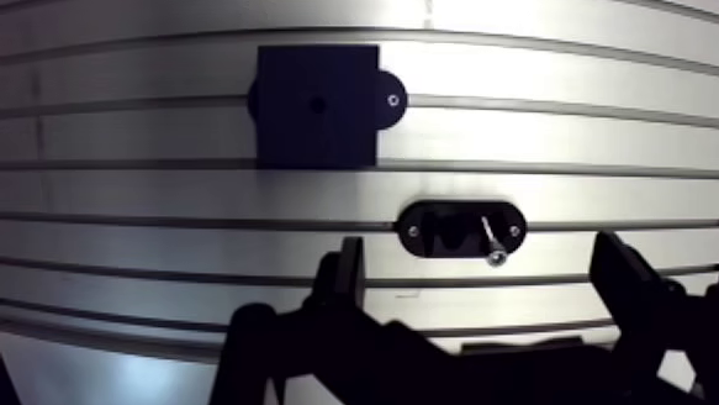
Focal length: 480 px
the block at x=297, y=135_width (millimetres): 71
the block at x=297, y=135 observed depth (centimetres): 28.4
